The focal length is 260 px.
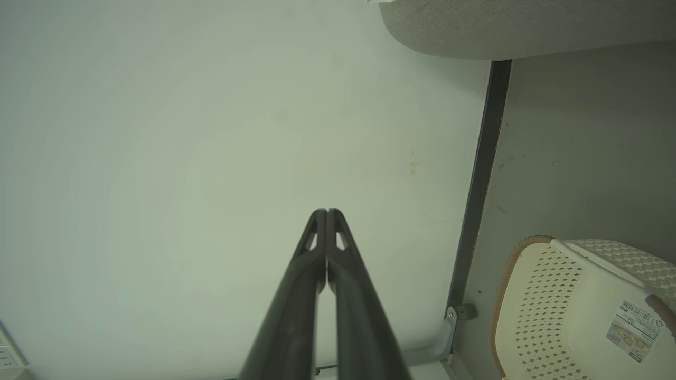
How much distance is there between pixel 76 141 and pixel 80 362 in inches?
27.54

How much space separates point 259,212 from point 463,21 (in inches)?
20.71

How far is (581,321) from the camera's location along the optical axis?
1.493 feet

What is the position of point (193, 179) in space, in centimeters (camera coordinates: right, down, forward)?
(-32.6, -6.8, 55.9)

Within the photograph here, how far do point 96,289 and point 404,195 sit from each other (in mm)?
830

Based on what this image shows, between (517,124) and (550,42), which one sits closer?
(550,42)

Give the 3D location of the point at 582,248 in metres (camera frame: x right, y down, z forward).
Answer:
(0.303, 0.049, 0.307)

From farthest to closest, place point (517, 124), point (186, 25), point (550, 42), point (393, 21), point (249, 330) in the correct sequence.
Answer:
point (249, 330), point (517, 124), point (186, 25), point (393, 21), point (550, 42)

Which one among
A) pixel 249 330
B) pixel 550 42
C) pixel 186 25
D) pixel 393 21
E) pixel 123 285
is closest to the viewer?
pixel 550 42

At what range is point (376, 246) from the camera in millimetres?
713

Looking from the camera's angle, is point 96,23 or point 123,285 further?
point 123,285

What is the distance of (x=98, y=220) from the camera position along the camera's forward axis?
55.3 cm

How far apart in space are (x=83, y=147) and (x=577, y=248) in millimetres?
857

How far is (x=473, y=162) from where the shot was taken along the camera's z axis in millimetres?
646

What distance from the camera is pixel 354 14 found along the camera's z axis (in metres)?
0.474

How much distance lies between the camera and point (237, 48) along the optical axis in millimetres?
472

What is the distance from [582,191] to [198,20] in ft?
2.484

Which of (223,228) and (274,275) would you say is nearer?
(223,228)

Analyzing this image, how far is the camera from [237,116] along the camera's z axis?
523 millimetres

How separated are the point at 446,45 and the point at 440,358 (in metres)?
0.920

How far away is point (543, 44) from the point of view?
1.015 feet

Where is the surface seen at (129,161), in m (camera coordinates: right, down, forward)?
(-0.442, -0.100, 0.517)

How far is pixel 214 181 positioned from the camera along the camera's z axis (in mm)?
570
